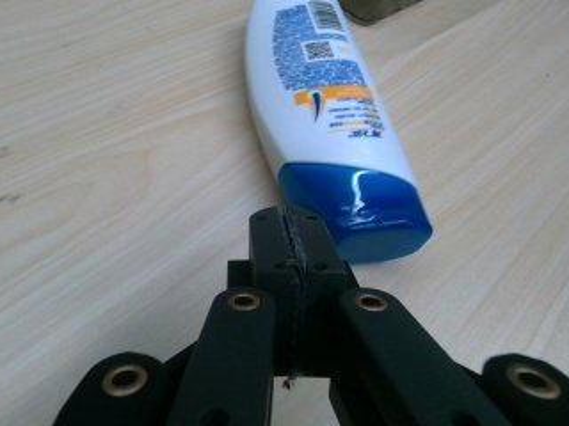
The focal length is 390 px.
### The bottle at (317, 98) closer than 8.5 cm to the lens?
No.

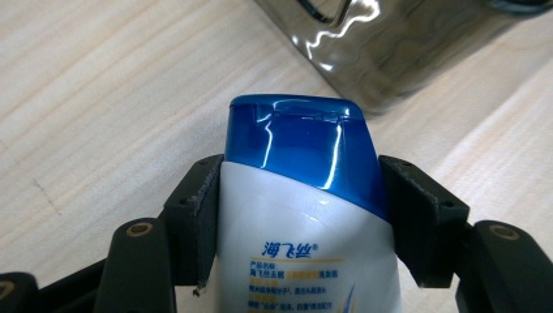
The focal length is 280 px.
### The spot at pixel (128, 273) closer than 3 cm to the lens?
No.

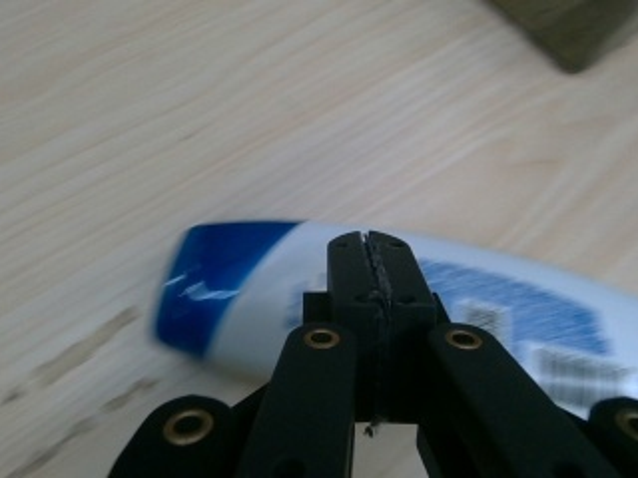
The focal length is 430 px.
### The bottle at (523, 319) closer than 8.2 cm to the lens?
No.

